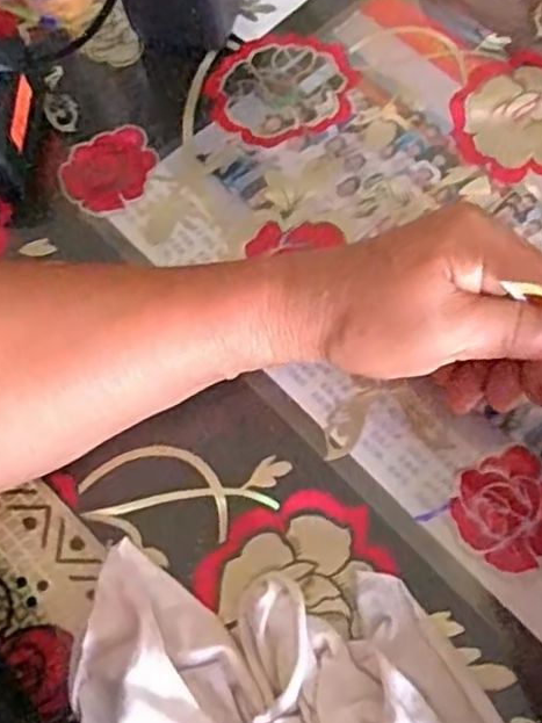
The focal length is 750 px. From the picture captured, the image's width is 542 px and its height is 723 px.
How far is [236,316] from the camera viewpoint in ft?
0.906

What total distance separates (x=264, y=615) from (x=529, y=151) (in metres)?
0.248

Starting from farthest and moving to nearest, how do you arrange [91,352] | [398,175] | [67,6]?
1. [67,6]
2. [398,175]
3. [91,352]

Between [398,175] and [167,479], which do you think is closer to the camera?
[167,479]

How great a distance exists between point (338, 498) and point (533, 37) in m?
0.265

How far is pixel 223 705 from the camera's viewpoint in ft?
0.911

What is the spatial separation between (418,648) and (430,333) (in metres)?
0.122

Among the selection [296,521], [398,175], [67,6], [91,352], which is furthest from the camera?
[67,6]

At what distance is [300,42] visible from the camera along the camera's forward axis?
1.293ft

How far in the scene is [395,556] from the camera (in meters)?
0.297

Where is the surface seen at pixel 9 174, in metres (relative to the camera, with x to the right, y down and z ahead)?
(-0.123, -0.090, 0.366)

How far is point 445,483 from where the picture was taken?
1.001ft

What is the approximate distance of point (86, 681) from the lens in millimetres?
275

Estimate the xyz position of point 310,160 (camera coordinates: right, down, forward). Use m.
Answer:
(0.020, -0.100, 0.369)

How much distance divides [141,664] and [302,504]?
0.290 feet

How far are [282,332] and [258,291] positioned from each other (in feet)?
0.057

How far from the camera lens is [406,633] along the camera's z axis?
0.938ft

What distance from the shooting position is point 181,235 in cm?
36.1

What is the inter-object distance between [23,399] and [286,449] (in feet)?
0.344

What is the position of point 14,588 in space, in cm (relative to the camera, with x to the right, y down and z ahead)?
(-9.7, 8.7, 30.4)

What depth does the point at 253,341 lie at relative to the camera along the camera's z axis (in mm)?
277
